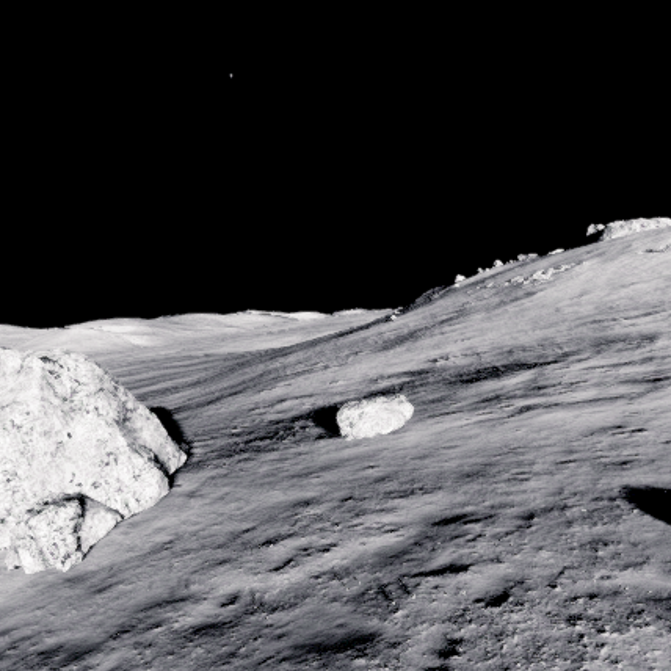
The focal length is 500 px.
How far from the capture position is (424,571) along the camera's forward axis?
8679 millimetres

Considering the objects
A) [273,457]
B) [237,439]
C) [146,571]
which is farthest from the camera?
[237,439]

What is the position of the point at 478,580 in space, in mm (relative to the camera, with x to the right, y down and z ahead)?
(2177, 3862, 8209)

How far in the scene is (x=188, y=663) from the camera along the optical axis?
7355 millimetres

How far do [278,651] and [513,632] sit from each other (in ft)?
10.6

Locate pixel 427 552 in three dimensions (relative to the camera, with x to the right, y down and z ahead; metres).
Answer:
(1.59, 3.95, 9.35)

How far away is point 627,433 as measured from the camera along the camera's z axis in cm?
1421

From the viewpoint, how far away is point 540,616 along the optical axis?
284 inches

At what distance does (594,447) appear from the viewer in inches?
532

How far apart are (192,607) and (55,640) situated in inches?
110

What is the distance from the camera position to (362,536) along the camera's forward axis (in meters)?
10.5

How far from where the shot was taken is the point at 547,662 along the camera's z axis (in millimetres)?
6361

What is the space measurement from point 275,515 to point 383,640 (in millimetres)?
5818

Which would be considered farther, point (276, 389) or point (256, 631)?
point (276, 389)

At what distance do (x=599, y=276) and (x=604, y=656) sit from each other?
4661 centimetres

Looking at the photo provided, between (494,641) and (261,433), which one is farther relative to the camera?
(261,433)

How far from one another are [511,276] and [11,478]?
187 ft

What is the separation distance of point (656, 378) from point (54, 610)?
19.9 metres

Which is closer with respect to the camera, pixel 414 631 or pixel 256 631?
pixel 414 631

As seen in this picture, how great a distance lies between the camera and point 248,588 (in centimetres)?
930

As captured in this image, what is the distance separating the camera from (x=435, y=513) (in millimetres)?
10927

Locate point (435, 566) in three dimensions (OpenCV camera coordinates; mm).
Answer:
(1614, 3929, 8760)

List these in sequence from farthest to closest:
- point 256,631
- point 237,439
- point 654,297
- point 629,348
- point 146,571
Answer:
point 654,297, point 629,348, point 237,439, point 146,571, point 256,631
